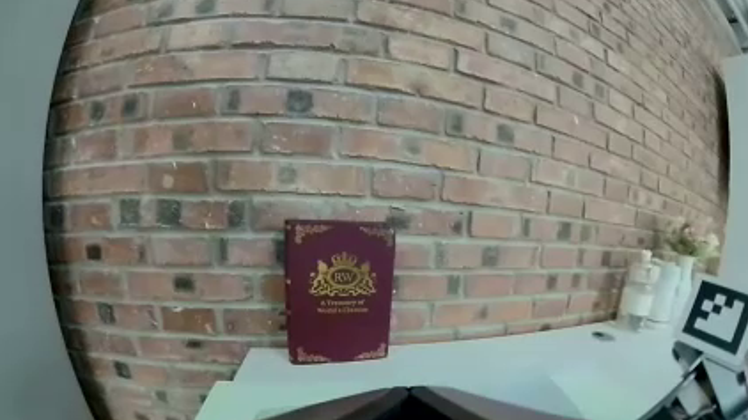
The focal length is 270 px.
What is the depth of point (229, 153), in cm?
34.9
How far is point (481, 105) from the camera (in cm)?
43.4
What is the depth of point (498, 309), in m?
0.52
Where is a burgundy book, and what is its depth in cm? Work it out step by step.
Location: (335, 264)
Edges: (286, 291), (390, 291)
Apparent span = 390 - 286 = 104 px
Actual span ≈ 15.3 cm
Distance = focal length × actual span / apparent span = 270 × 15.3 / 104 = 39.7 cm
